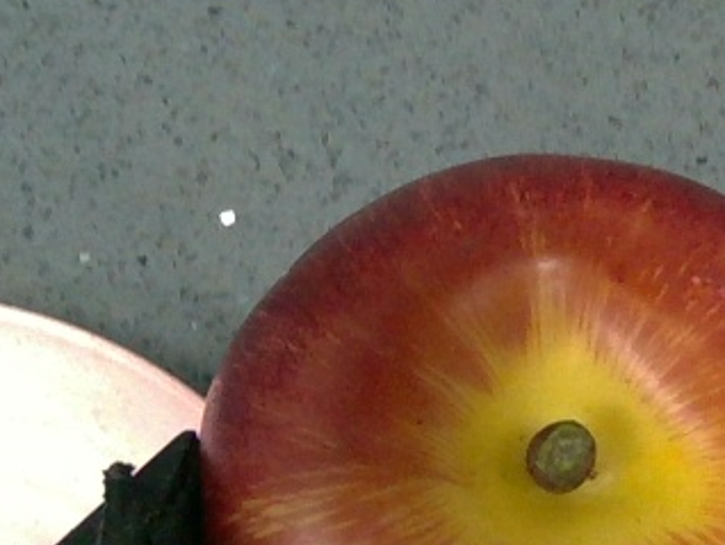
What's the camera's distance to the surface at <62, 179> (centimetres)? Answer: 23.1 cm
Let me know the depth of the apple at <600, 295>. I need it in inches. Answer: 3.2 in
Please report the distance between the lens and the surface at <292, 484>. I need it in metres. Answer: 0.083 m
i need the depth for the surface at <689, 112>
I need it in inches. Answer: 9.3 in
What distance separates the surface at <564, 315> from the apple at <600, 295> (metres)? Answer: 0.004 m
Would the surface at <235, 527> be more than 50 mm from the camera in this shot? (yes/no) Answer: Yes
